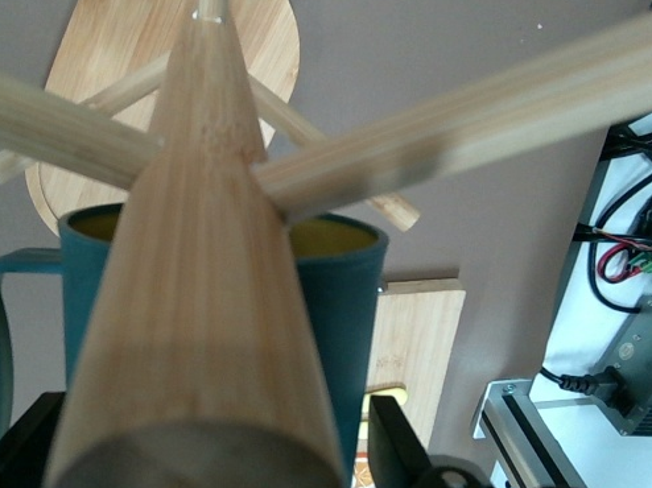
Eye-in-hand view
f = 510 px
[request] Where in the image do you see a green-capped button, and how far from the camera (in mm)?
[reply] I'd need a view that shows the green-capped button, and this one doesn't.
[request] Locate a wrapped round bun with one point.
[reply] This image doesn't seem to have a wrapped round bun in it.
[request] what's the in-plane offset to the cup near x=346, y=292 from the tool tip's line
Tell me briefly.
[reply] The move is 31 mm right and 54 mm up.
